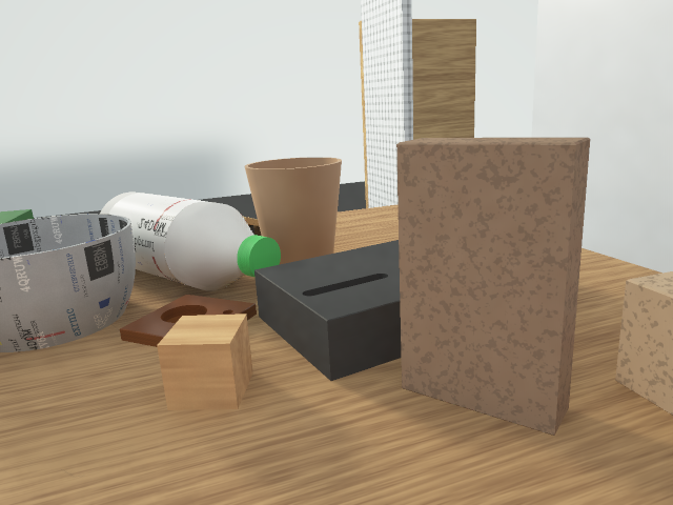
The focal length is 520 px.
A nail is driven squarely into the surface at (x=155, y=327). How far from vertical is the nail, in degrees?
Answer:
0
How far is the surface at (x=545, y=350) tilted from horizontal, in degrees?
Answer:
90
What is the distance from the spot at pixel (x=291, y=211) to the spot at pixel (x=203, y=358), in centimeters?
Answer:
20.3
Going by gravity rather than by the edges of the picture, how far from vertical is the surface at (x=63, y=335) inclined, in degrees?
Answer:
27
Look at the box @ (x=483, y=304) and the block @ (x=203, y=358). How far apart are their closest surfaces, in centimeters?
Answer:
7.9
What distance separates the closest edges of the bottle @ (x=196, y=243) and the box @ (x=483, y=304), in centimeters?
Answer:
14.1
